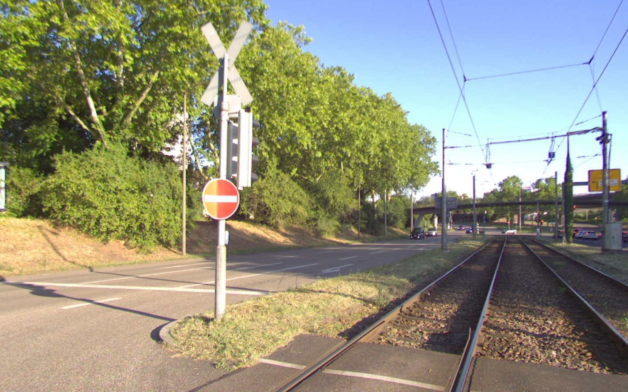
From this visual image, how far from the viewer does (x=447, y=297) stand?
1075cm

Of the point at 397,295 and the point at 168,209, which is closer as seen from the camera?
the point at 397,295

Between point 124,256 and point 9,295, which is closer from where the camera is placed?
point 9,295

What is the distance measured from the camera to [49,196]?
81.1 ft

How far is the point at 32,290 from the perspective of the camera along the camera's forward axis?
11833 millimetres

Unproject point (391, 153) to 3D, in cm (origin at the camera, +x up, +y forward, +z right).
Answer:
(584, 6428, 1102)

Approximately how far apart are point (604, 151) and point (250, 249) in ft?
75.5

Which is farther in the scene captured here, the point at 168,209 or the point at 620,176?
the point at 620,176

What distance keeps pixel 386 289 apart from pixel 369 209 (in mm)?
59484

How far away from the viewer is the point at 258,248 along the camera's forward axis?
109ft

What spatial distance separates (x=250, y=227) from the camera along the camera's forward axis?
134 ft

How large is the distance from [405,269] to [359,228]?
135ft

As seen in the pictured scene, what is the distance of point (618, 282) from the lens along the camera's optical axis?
13582 millimetres

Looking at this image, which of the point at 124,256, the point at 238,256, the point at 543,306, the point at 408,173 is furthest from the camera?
the point at 408,173

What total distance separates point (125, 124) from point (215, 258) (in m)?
9.46

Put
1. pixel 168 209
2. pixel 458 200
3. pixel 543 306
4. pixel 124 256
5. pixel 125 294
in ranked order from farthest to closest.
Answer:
1. pixel 458 200
2. pixel 168 209
3. pixel 124 256
4. pixel 125 294
5. pixel 543 306

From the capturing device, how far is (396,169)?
214 feet

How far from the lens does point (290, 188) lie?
42319mm

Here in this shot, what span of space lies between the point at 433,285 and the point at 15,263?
1624 centimetres

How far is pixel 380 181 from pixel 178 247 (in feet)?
161

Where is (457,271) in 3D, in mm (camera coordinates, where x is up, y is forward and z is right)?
(-2754, 16555, 5335)

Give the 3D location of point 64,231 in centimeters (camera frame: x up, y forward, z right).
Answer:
(-185, 2312, -1351)

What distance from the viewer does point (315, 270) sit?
17.2 meters
